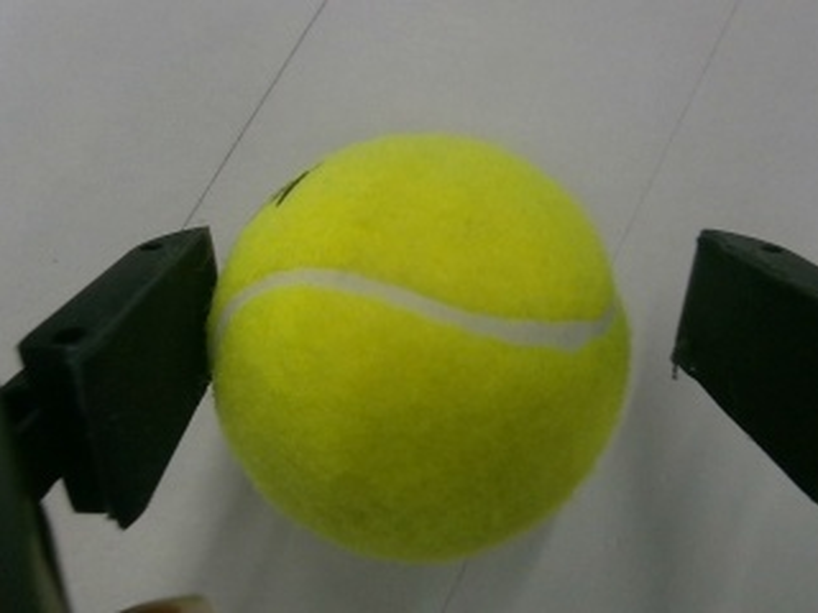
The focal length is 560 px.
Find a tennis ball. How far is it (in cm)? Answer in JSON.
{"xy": [417, 323], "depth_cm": 6.3}
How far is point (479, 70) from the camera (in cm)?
13.7
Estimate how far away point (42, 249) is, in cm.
12.3
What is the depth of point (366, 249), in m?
0.065
